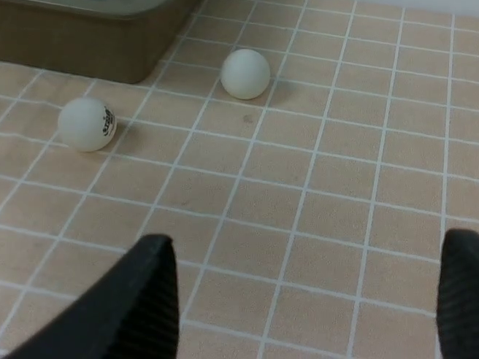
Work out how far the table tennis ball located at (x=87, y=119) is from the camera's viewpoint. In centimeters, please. 46.2
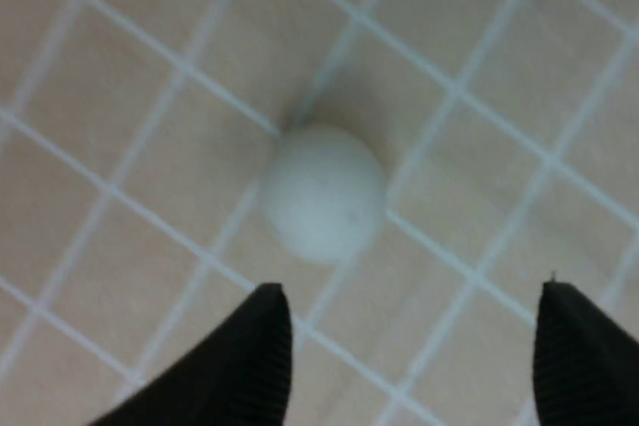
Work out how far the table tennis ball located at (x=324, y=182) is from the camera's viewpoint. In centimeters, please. 21.7
